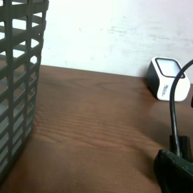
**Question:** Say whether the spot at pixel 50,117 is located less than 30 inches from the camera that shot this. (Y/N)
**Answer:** Y

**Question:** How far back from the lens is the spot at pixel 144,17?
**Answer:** approximately 54.2 centimeters

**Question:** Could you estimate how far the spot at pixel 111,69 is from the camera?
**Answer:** approximately 62.6 centimeters

